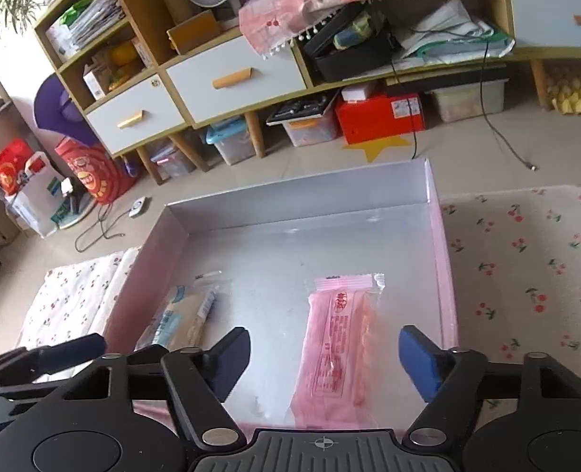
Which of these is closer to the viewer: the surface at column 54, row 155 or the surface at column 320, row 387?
The surface at column 320, row 387.

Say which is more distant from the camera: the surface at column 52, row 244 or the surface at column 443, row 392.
The surface at column 52, row 244.

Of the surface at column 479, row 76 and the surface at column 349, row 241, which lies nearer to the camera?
The surface at column 349, row 241.

